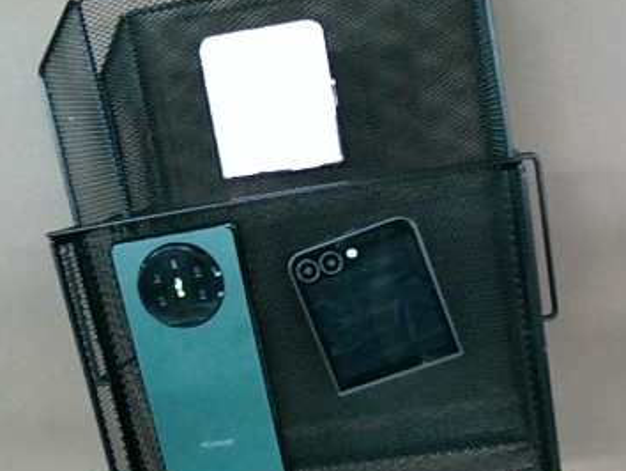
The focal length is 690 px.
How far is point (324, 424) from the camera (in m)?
0.517
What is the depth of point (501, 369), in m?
0.503
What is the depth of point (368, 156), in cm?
49.0
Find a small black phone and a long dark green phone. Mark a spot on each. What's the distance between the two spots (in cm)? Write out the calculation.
Small black phone: pixel (374, 303), depth ≈ 36.5 cm
Long dark green phone: pixel (198, 360), depth ≈ 37.5 cm
Gap across the image ≈ 10.1 cm
Depth gap = 37.5 - 36.5 = 1.0 cm
Distance = √(gap across the image² + depth gap²) = √(10.1² + 1.0²) = 10.1 cm
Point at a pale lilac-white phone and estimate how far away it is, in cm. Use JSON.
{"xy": [274, 94], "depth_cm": 40.4}
